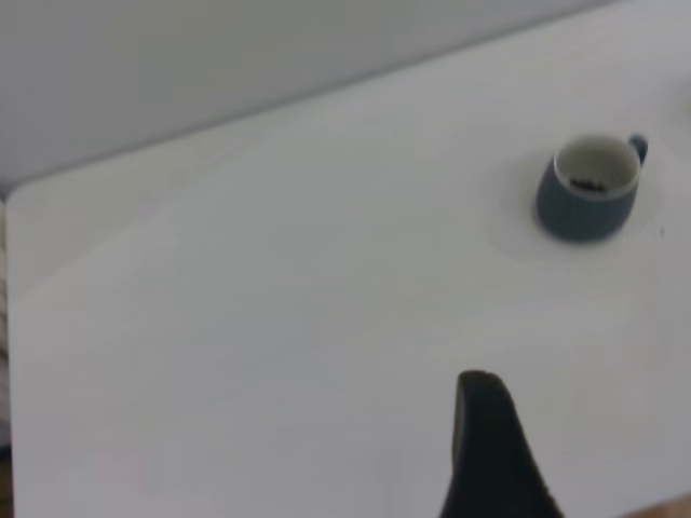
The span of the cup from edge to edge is 85 mm.
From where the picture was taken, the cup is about 679 mm away.
